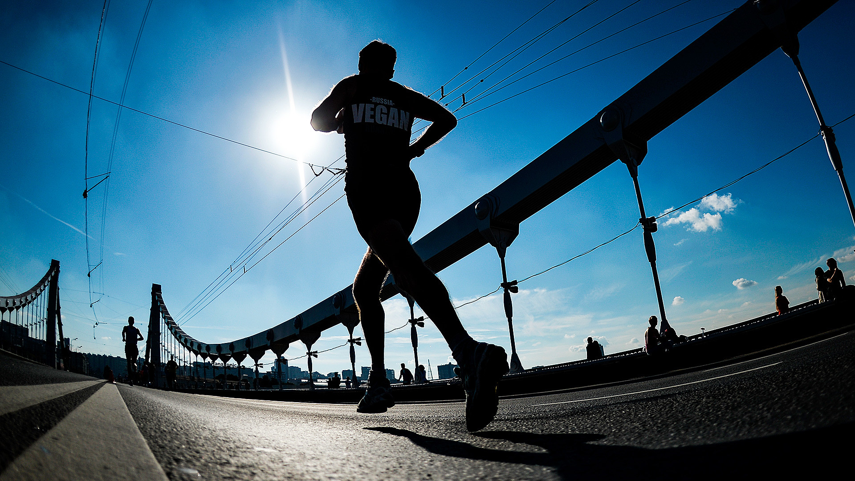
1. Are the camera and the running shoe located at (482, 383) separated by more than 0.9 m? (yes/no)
Yes.
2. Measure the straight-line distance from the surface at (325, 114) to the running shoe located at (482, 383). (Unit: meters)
About 1.30 m, straight-line.
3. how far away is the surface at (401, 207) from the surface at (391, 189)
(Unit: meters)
I get 0.08 m.
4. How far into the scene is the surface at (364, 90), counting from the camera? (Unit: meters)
Roughly 1.92 m.
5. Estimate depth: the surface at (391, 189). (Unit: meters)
The depth is 1.76 m.
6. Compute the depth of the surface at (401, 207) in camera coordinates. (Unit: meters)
1.77 m.
